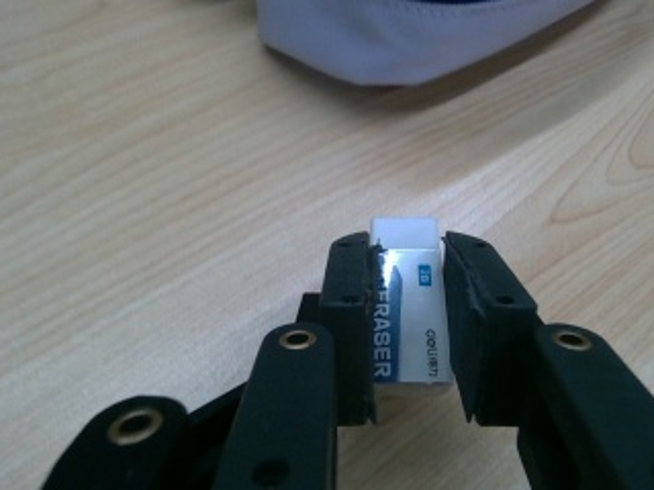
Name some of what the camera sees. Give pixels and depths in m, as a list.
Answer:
- pencil case (411, 39): 0.142 m
- white eraser (407, 315): 0.097 m

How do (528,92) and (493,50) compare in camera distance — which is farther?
(528,92)

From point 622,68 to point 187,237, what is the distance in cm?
19.9

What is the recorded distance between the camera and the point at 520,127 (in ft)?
0.56

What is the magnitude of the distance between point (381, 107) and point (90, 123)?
114 millimetres

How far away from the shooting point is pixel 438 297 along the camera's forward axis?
10.1 centimetres

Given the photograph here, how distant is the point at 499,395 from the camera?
0.249 ft

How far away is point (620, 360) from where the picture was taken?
0.205 ft

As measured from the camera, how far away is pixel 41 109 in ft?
0.61

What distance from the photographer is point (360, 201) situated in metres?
0.15

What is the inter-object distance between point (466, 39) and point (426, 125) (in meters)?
0.04

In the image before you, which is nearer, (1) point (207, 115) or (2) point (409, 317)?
(2) point (409, 317)

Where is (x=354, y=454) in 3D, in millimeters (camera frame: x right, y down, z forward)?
(7, 51, 108)

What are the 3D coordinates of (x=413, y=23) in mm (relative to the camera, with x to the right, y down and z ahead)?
(28, -70, 138)

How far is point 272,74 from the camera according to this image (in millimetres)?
193

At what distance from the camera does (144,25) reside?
8.55 inches

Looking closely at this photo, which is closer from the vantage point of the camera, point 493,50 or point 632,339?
point 632,339

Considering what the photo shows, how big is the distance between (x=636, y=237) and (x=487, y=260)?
0.283 ft
